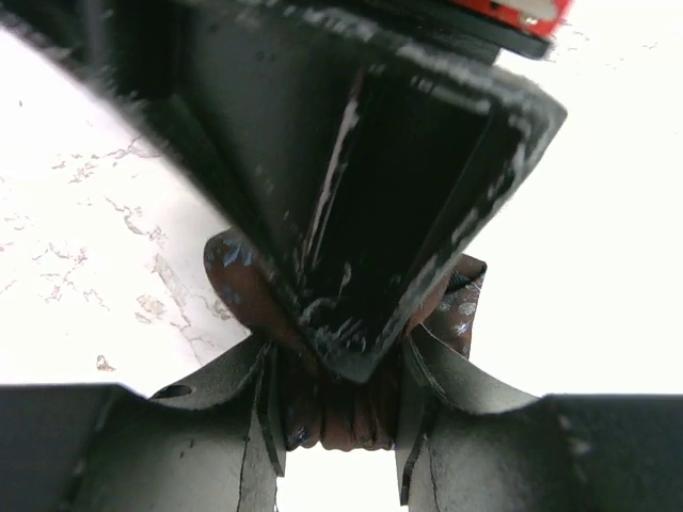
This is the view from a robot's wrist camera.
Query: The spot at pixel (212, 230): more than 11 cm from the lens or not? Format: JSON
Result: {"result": true}
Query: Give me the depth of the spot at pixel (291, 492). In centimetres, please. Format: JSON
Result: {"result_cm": 7.3}
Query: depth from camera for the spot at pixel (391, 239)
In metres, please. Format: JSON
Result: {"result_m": 0.080}
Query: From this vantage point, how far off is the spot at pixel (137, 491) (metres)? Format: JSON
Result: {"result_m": 0.030}
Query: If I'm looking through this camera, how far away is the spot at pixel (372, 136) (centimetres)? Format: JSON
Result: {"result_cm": 6.7}
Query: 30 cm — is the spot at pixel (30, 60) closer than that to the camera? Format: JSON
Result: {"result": true}
